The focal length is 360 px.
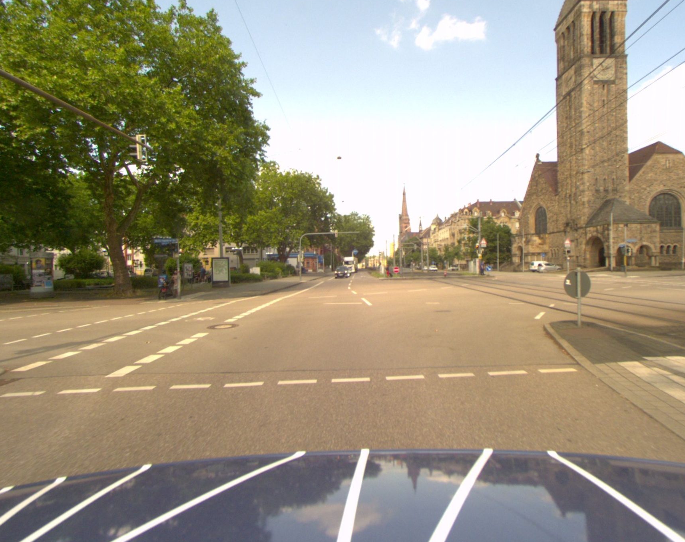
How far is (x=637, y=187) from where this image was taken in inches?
2114

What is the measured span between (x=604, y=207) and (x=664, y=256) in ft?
45.5

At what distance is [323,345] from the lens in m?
7.56

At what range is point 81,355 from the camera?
7876 millimetres

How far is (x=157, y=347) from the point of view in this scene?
320 inches

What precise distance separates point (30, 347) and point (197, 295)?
14180mm

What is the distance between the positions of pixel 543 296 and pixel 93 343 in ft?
52.9

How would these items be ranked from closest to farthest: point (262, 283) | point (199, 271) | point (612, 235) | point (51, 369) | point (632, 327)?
point (51, 369)
point (632, 327)
point (262, 283)
point (199, 271)
point (612, 235)

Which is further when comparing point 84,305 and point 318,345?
point 84,305

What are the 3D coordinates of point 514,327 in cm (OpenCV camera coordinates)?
(414, 137, 849)

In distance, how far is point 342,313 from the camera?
39.9 feet

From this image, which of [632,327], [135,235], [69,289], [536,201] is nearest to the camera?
[632,327]

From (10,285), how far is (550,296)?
4004 centimetres

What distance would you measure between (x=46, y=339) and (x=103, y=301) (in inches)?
528

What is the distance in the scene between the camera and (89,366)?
6914 mm

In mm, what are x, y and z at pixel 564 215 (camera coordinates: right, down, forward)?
(37123, -9204, 58062)

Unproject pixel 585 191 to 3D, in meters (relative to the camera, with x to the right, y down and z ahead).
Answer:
(36.75, -11.95, 52.46)

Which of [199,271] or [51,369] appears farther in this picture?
[199,271]

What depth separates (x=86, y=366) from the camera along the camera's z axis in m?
6.90

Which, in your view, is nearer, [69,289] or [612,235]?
[69,289]

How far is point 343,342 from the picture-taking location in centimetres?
775

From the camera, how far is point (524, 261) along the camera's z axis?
208 feet

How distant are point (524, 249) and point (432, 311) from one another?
57553mm
